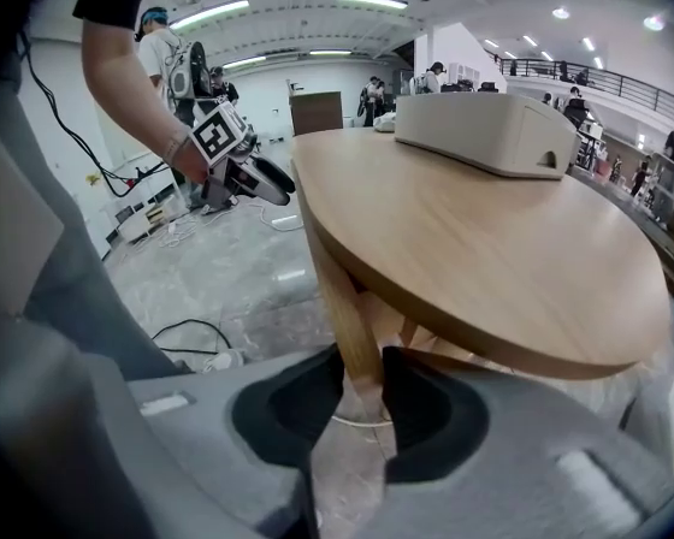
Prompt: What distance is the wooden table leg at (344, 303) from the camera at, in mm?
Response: Roughly 97 mm.

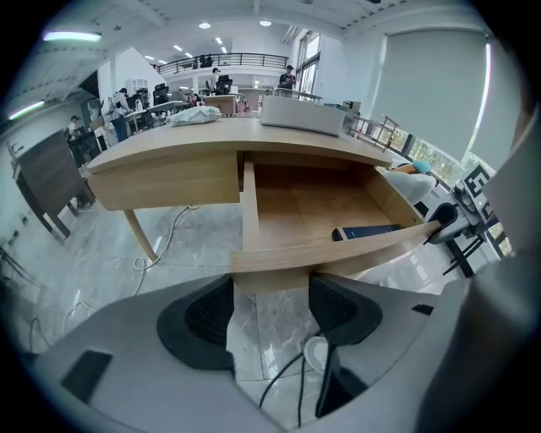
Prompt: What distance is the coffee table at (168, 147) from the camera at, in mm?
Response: Roughly 157 mm.

